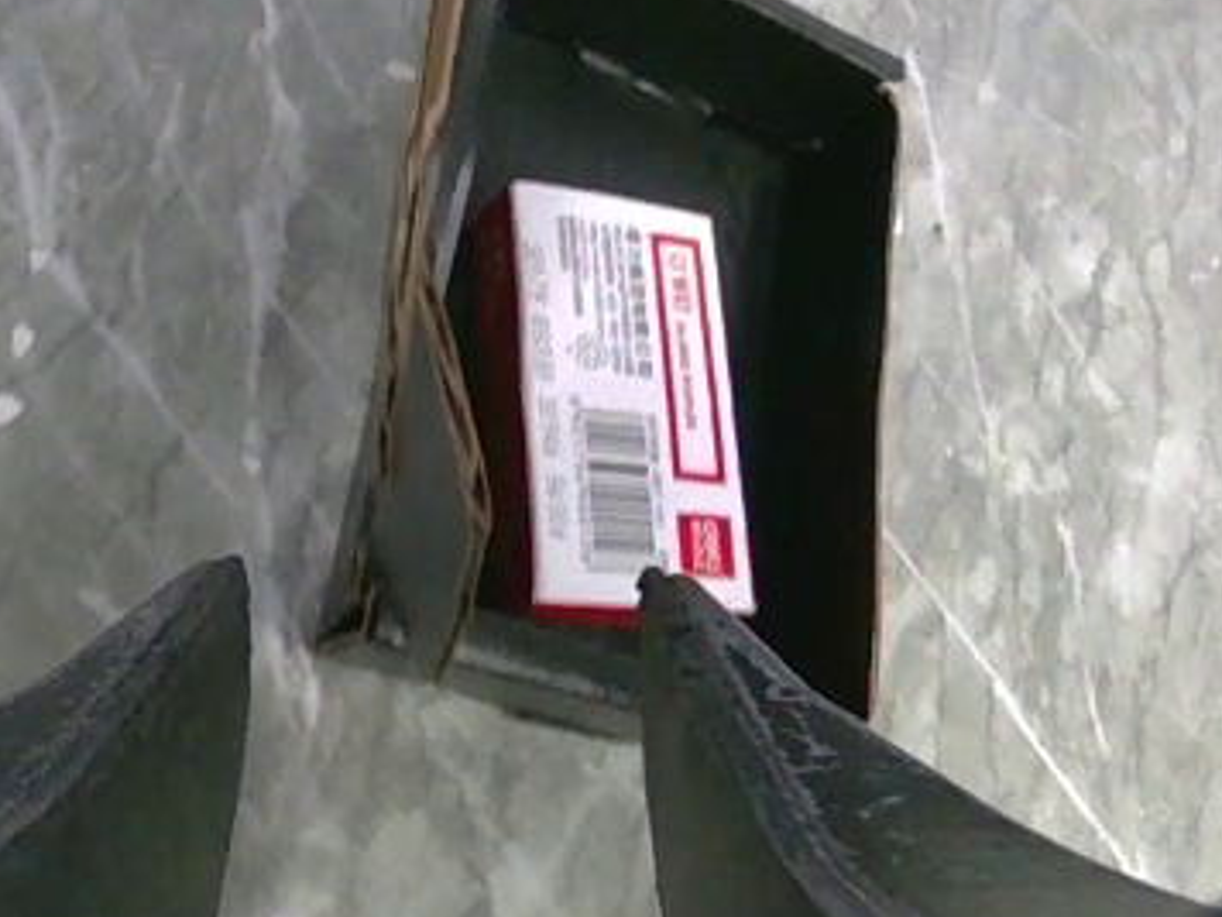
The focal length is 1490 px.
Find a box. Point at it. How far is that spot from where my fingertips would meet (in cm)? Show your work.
Where the fingertips would meet: pixel (443, 596), depth ~ 14.9 cm
Box: pixel (602, 396), depth ~ 22.9 cm
Ahead = object depth - fingertip depth = 22.9 - 14.9 = 8.0 cm
Right of the fingertips ~ 2.1 cm
Down from the fingertips ~ -2.1 cm
Total distance = sqrt(ahead**2 + right**2 + down**2) = sqrt(8.0**2 + 2.1**2 + (-2.1)**2) = 8.5 cm
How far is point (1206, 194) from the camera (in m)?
0.352
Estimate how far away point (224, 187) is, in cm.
23.5
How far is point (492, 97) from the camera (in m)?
0.262
